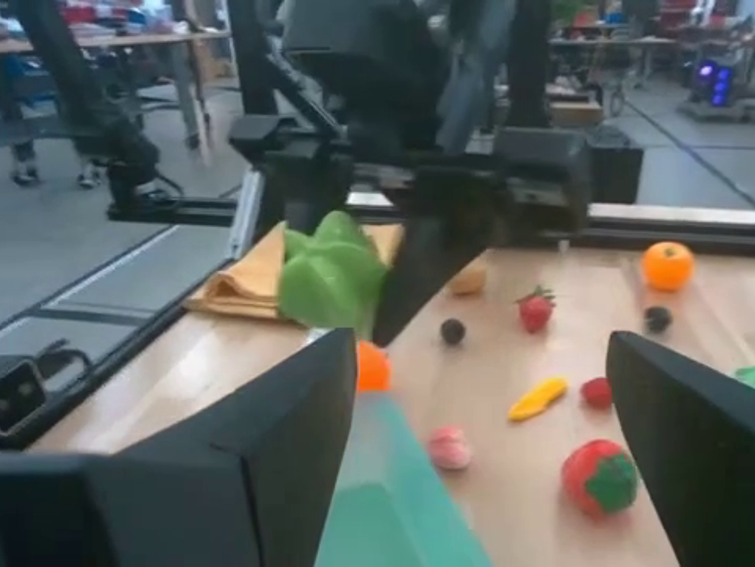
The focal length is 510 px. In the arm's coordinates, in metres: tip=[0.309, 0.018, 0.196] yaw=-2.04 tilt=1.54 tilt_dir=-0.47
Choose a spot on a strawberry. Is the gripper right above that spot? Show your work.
Strawberry: pixel (538, 301)
Spot straight below the gripper: below the image
Offset right in the image ~ 0.091 m
Offset up in the image ~ 0.359 m
Image right, in the arm's axes = (cos(yaw), sin(yaw)) = (cos(-2.04), sin(-2.04)) = (-0.452, -0.892)
Image up, in the arm's axes = (-sin(yaw), cos(yaw)) = (0.892, -0.452)
Move = offset right * image right + offset up * image up = 0.091 * (-0.452, -0.892) + 0.359 * (0.892, -0.452) = (0.279, -0.243) m
New position = tip + move = (0.309, 0.018) + (0.279, -0.243) = (0.588, -0.225) m
Length of the move = sqrt(0.279**2 + (-0.243)**2) = 0.370 m
Lined up (within 0.02 m)? 0.370 >= 0.02, so no
